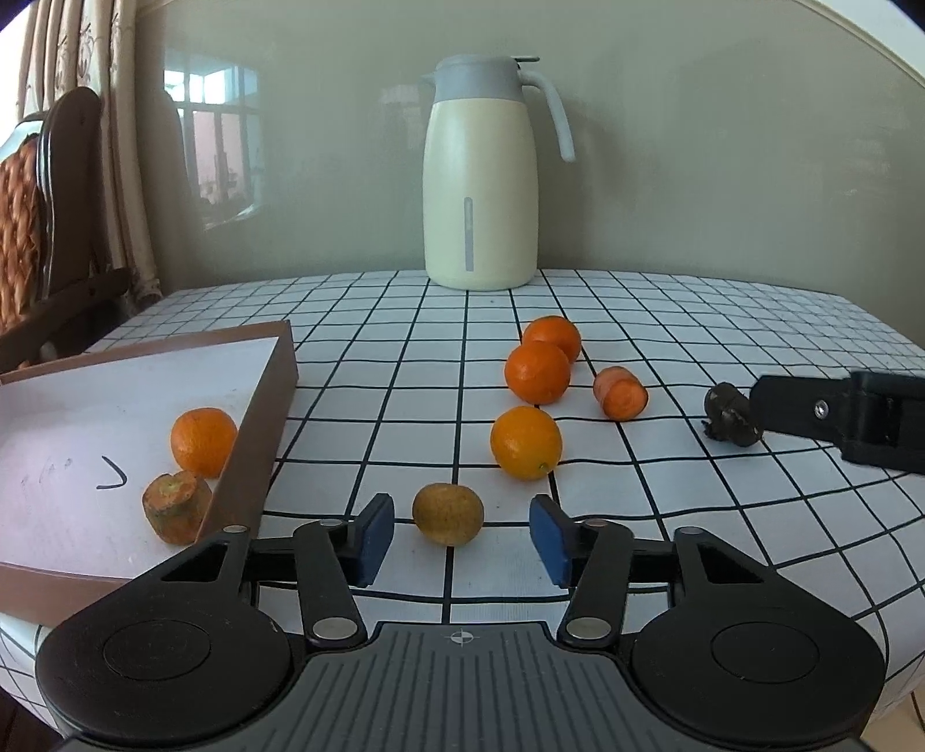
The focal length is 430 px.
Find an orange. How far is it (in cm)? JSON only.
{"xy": [525, 437], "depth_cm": 19.6}
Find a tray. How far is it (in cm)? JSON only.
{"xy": [107, 439], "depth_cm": 22.8}
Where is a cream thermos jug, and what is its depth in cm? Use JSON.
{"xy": [480, 153], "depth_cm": 39.7}
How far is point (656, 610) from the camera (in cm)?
13.5
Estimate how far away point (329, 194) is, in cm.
54.4
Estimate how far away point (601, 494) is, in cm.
19.6
